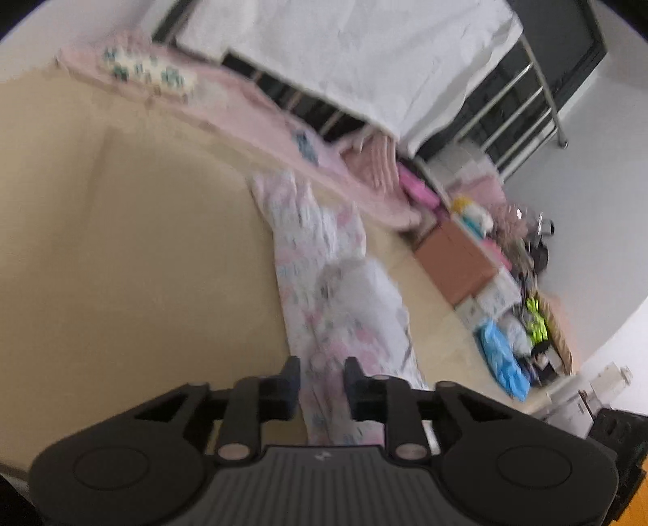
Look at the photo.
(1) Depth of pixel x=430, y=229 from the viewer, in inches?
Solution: About 29.1 inches
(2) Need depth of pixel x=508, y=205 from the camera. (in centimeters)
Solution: About 65.3 centimeters
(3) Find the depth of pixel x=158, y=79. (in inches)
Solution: About 12.3 inches
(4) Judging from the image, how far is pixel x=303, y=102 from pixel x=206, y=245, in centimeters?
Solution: About 71.1 centimeters
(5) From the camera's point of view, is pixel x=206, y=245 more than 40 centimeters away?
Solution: No
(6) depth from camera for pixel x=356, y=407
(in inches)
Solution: About 3.7 inches
